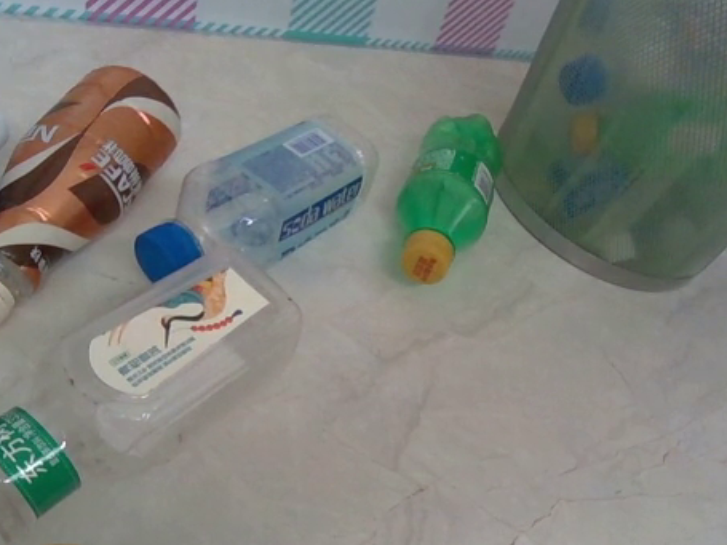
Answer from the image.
| required jaw opening for the green bottle at 444,202 | 5.7 cm |
| estimated width of the yellow cap at 427,246 | 3.0 cm |
| point-to-point distance the yellow cap at 427,246–the brown-labelled bottle at 88,154 | 18.7 cm |
| distance from camera to the yellow cap at 427,246 | 37.5 cm |
